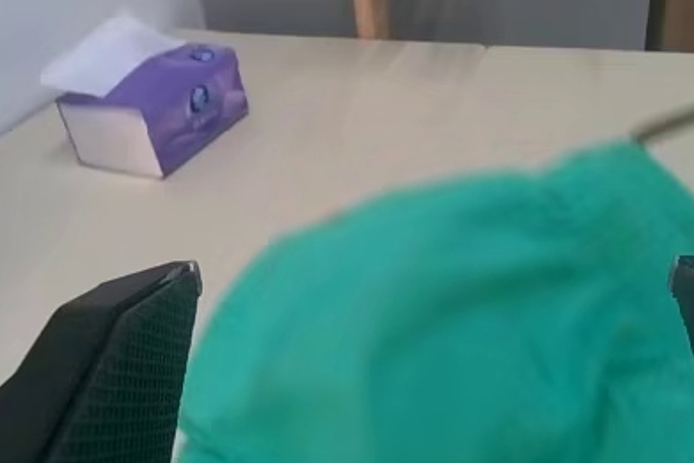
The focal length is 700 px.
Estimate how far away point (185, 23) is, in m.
0.857
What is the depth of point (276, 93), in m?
0.662
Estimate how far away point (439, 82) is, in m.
0.641
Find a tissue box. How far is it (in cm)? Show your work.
Pixel: (139, 128)
Opposite edges: (75, 151), (240, 81)
Apparent size = √((240 − 75)² + (151 − 81)²) = 179 px
Real size ≈ 15.0 cm
Depth = focal length × real size ÷ apparent size = 700 × 15.0 ÷ 179 = 58.7 cm
